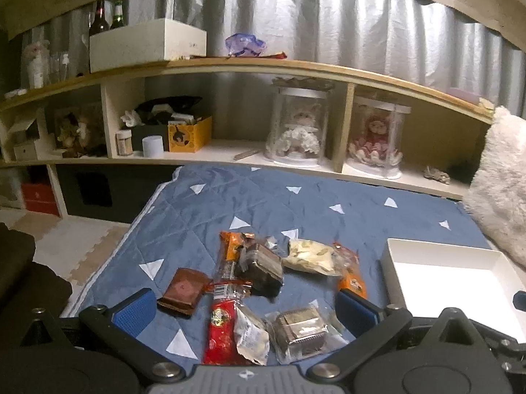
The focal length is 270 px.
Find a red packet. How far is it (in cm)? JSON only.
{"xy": [220, 329], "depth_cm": 30.5}
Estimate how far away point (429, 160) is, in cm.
84.6
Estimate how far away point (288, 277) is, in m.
0.42
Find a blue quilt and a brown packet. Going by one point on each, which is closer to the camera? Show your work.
Blue quilt: at (210, 210), depth ≈ 53.9 cm
Brown packet: at (184, 291), depth ≈ 35.9 cm
Depths: 35.9 < 53.9
Closer: brown packet
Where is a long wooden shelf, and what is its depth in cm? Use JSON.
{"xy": [247, 68], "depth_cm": 59.2}
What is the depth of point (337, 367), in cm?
6.1
